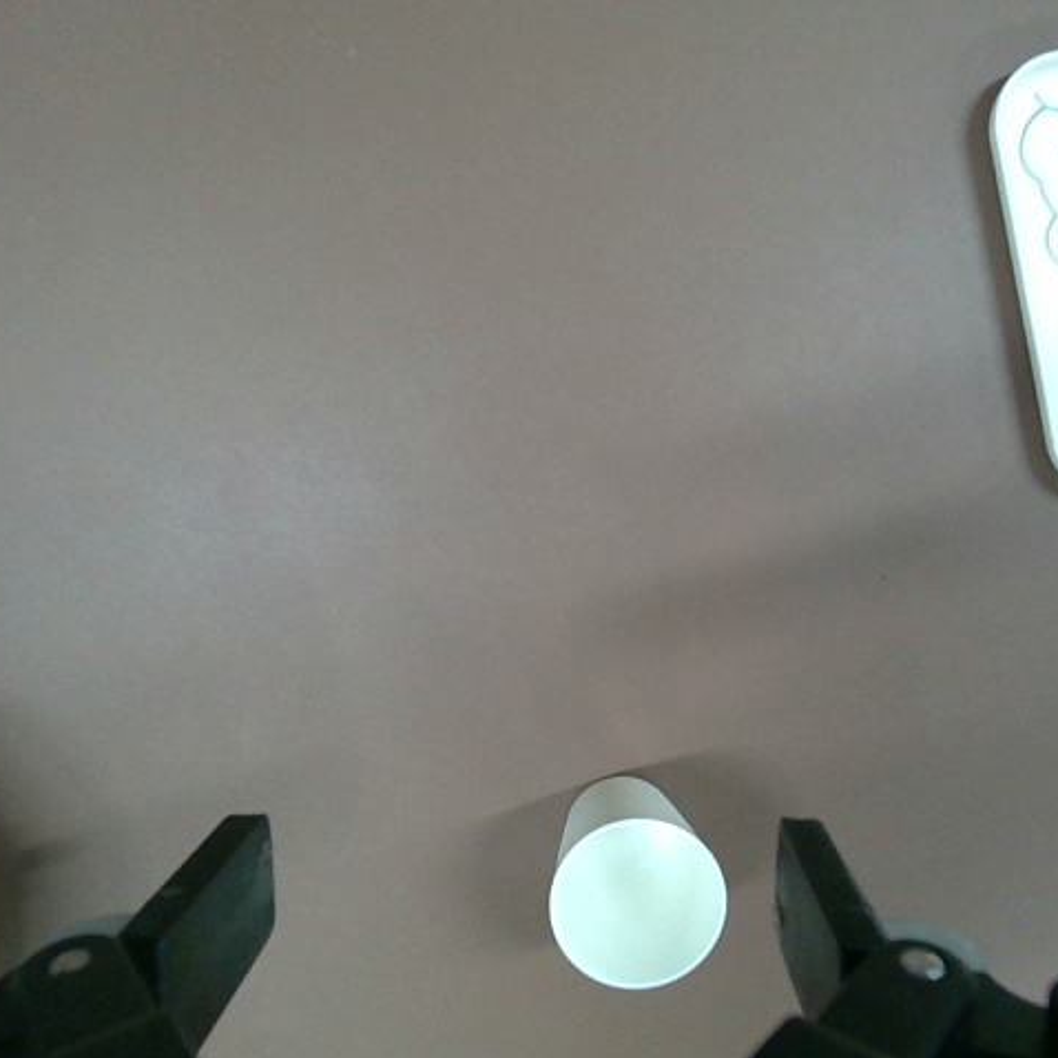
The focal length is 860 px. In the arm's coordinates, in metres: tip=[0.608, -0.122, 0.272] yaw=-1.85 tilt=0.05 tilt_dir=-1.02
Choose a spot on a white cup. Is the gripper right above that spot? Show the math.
White cup: at (638, 906)
Going straight down, the gripper lands at: (539, 636)
Error right in the picture ~ 0.041 m
Error up in the picture ~ -0.105 m
Picture right, in the arm's axes = (cos(yaw), sin(yaw)) = (cos(-1.85), sin(-1.85)) = (-0.276, -0.961)
Picture up, in the arm's axes = (-sin(yaw), cos(yaw)) = (0.961, -0.276)
Move = error right * picture right + error up * picture up = 0.041 * (-0.276, -0.961) + (-0.105) * (0.961, -0.276) = (-0.112, -0.010) m
Goal = tip + move = (0.608, -0.122) + (-0.112, -0.010) = (0.496, -0.132) m
Distance to move = sqrt((-0.112)**2 + (-0.010)**2) = 0.112 m
Lined up (within 0.02 m)? 0.112 >= 0.02, so no
